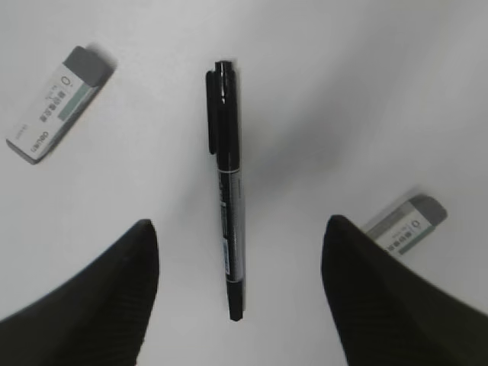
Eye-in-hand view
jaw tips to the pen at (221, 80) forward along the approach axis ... 6.0 centimeters.
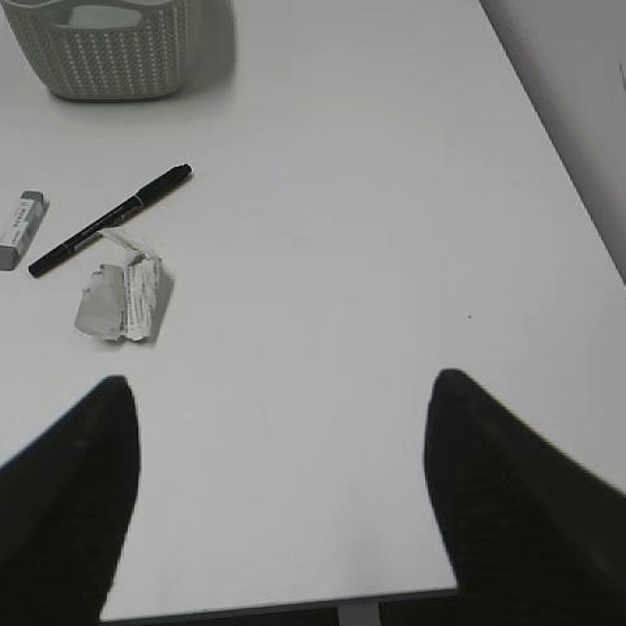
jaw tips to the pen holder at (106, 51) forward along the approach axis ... 41.6 centimeters.
